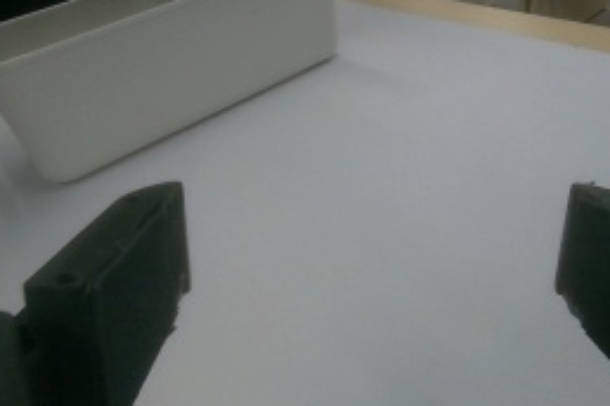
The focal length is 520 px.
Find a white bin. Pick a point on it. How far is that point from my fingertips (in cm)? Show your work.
Where the fingertips would meet: pixel (368, 206), depth: about 11.2 cm
White bin: pixel (121, 64), depth: about 34.0 cm
Ahead = object depth - fingertip depth = 34.0 - 11.2 = 22.8 cm
Right of the fingertips: about -14.5 cm
Down from the fingertips: about -8.1 cm
Distance = sqrt(ahead^2 + right^2 + down^2) = sqrt(22.8^2 + (-14.5)^2 + (-8.1)^2) = 28.2 cm
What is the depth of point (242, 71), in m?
0.398
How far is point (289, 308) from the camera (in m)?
0.244
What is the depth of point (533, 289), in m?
0.232
